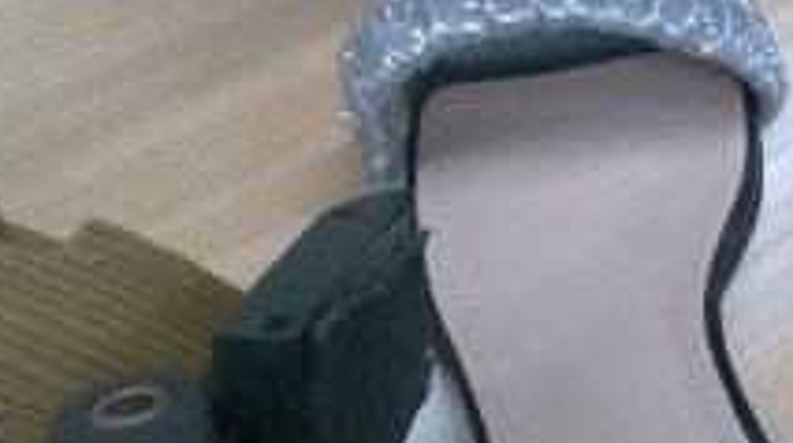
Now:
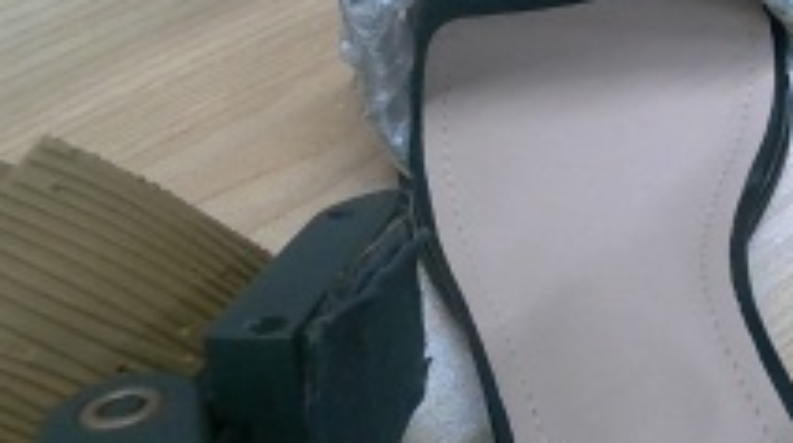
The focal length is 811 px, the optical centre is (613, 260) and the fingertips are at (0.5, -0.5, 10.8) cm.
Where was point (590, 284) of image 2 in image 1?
[573, 339]
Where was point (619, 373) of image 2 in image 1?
[600, 422]
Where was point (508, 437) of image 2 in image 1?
out of view
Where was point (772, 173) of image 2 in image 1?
[745, 228]
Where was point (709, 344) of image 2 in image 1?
[684, 393]
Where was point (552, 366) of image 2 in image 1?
[539, 415]
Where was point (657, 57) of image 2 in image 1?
[636, 122]
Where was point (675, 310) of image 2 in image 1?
[653, 362]
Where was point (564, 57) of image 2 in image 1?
[549, 122]
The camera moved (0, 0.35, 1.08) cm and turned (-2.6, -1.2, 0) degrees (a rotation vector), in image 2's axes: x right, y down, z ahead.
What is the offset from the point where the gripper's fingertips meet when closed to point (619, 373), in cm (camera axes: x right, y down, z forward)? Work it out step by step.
In image 1: (600, 422)
Lens distortion: small
Corrected for the turn = (600, 422) rotated by (2.6, 1.2, 0) degrees = (617, 384)
Disparity in y = 384 − 373 = 11 px
Pixels from centre = 384 − 260 = 124 px
Depth = (focal length × move down − pixels from centre × move ahead) ÷ disparity = (811 × 0.35 − 124 × 1.08) ÷ 11 = (283.85 − 133.92) ÷ 11 = 149.93 ÷ 11 = 13.6 cm
Right of the camera = (x − centre x) × depth ÷ focal length = (619 − 613) × 13.6 ÷ 811 = 0.1 cm
Down from the camera = (y − centre y) × depth ÷ focal length = (373 − 260) × 13.6 ÷ 811 = 1.9 cm
Offset = (right, down, depth) − fingertips = (0.1, 1.9, 13.6) − (0.5, -0.5, 10.8) = (-0.4, 2.4, 2.8) cm
Would the fingertips close on that exact spot? no
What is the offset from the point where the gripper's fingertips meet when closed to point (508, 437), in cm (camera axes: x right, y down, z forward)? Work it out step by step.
In image 1: out of view, so can't triangulate
Depth ≈ 12.2 cm
Right of the camera = (x − centre x) × depth ÷ focal length = (508 − 613) × 12.2 ÷ 811 = -1.6 cm
Down from the camera = (y − centre y) × depth ÷ focal length = (437 − 260) × 12.2 ÷ 811 = 2.7 cm
Offset = (right, down, depth) − fingertips = (-1.6, 2.7, 12.2) − (0.5, -0.5, 10.8) = (-2.1, 3.2, 1.4) cm
Would the fingertips close on that exact spot? no
